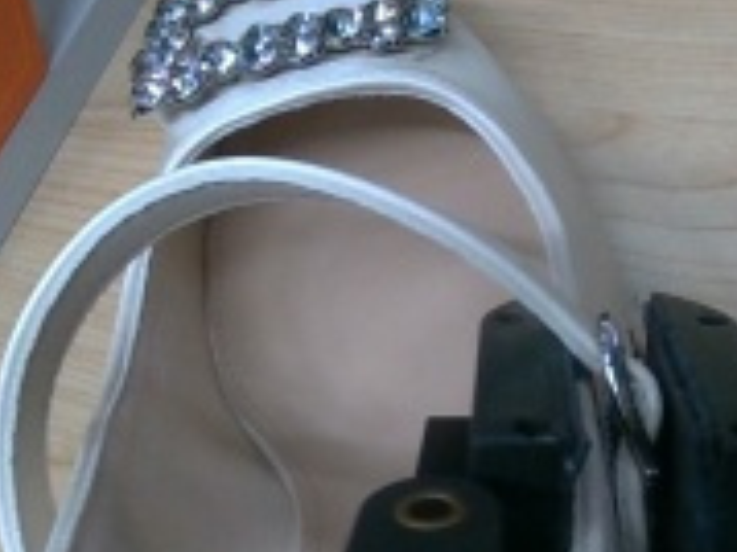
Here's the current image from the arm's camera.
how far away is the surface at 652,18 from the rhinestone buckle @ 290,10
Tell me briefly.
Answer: approx 75 millimetres
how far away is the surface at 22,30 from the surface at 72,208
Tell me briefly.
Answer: approx 39 millimetres
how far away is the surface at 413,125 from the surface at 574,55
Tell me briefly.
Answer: approx 39 millimetres
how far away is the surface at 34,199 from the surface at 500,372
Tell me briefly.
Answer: approx 161 millimetres
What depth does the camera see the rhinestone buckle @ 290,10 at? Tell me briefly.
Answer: Around 165 millimetres.
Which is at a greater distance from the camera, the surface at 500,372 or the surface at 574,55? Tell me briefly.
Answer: That would be the surface at 574,55.
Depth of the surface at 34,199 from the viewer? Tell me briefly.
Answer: Roughly 223 millimetres from the viewpoint.
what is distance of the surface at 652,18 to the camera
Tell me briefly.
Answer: It's about 184 millimetres away.
